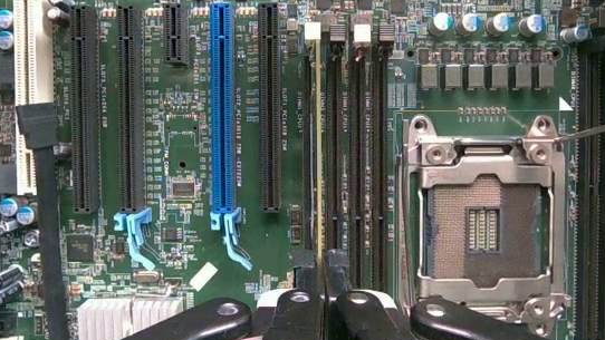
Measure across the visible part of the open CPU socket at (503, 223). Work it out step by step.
True size ≈ 7.5 cm
Edge pixels: (404, 227), (567, 222)
Size in pixels = √((567 − 404)² + (227 − 222)²) = 163 px
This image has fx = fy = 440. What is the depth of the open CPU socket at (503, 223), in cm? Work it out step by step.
Distance = focal length × true size / size in pixels = 440 × 7.5 / 163 = 20.2 cm
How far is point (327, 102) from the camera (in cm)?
19.7
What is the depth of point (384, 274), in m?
0.199
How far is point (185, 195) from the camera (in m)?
0.199
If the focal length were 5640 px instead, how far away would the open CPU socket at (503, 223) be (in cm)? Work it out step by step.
Distance = focal length × true size / size in pixels = 5640 × 7.5 / 163 = 259.5 cm
